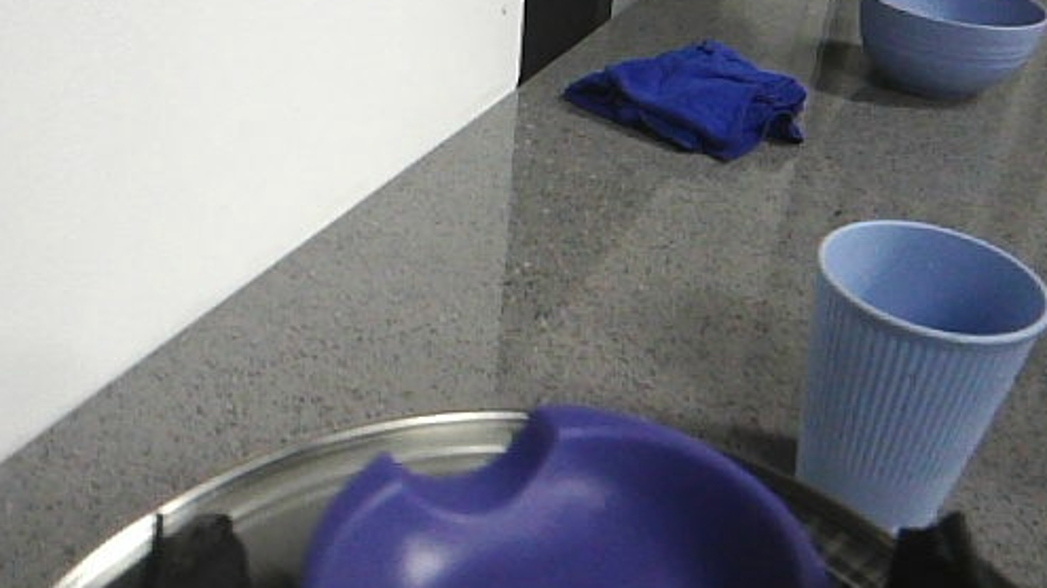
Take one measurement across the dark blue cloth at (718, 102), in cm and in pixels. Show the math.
Real span ≈ 13.9 cm
Endpoints: (620, 63), (801, 136)
Span in pixels = √((801 - 620)² + (136 - 63)²) = 195 px
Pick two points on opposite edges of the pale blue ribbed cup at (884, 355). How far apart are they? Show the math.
Real span ≈ 7.2 cm
Endpoints: (814, 314), (991, 417)
Span in pixels = √((991 - 814)² + (417 - 314)²) = 205 px
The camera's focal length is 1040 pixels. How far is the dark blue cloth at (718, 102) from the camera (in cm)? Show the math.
Depth = focal length × real span / span in pixels = 1040 × 13.9 / 195 = 74.1 cm
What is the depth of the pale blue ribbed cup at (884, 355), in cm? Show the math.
Depth = focal length × real span / span in pixels = 1040 × 7.2 / 205 = 36.5 cm
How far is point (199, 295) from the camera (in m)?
0.490
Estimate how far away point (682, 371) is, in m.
0.501
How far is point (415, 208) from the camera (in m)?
0.607
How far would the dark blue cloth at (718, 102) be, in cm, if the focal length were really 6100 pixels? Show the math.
Depth = focal length × real span / span in pixels = 6100 × 13.9 / 195 = 434.8 cm
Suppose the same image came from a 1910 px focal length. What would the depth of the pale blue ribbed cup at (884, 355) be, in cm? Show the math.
Depth = focal length × real span / span in pixels = 1910 × 7.2 / 205 = 67.1 cm
